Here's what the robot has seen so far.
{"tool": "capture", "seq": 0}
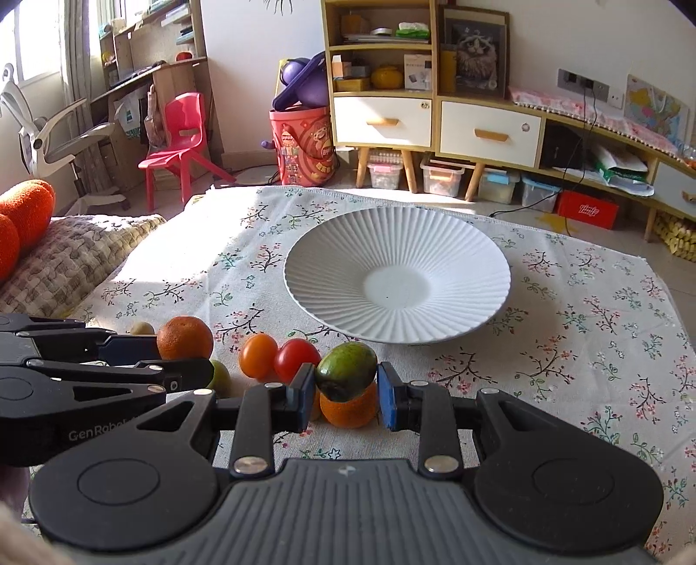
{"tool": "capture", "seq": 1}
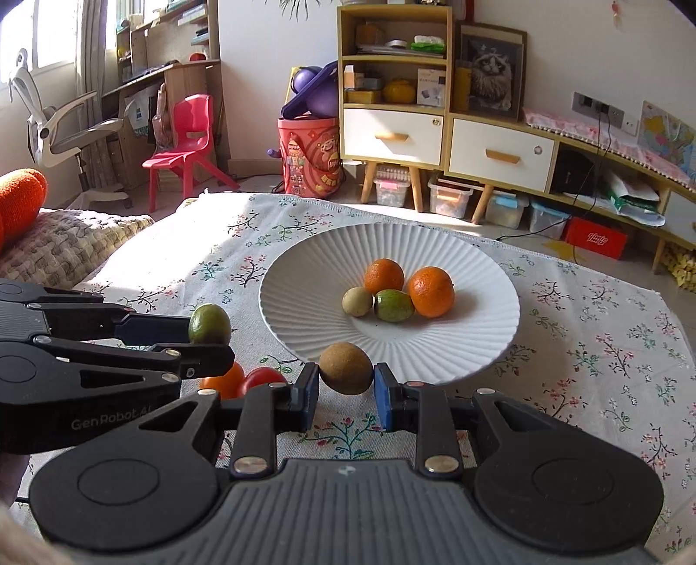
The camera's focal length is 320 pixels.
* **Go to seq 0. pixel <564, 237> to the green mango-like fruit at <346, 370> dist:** 44.2 cm
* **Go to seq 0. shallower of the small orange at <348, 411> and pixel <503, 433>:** pixel <503, 433>
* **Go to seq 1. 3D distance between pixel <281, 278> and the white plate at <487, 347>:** 17.6 cm
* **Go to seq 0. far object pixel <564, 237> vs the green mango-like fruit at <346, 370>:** pixel <564, 237>
